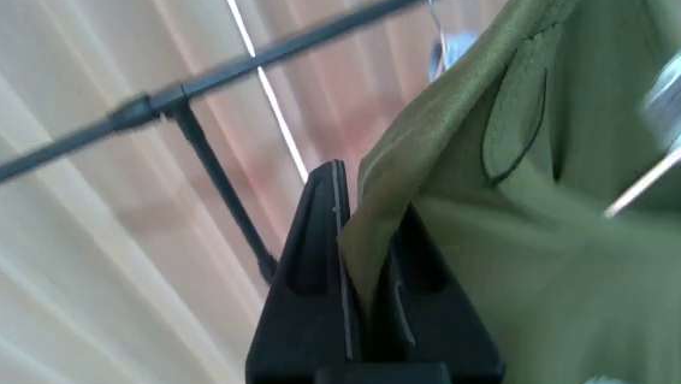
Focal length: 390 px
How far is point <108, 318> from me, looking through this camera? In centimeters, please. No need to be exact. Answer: about 95 cm
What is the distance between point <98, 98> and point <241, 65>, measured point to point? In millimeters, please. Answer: about 426 mm
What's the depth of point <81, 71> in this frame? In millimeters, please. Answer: about 678 mm
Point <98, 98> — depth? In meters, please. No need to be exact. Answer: about 0.71 m
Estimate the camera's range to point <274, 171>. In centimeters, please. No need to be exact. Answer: about 87 cm
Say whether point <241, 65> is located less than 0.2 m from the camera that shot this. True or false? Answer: false
